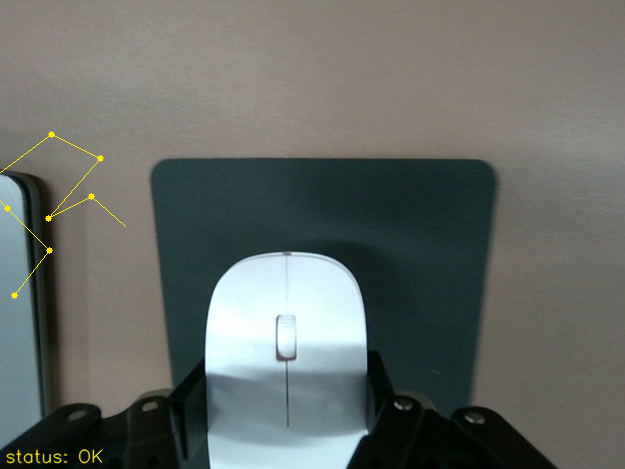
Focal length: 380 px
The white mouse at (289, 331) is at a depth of 13 centimeters.
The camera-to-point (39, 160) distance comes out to 18 centimeters.
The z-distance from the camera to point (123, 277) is 20 centimeters.
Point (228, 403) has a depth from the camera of 13 centimeters.
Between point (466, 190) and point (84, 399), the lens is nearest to point (466, 190).
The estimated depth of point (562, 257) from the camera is 17 centimeters.
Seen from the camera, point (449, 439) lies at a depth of 10 centimeters.
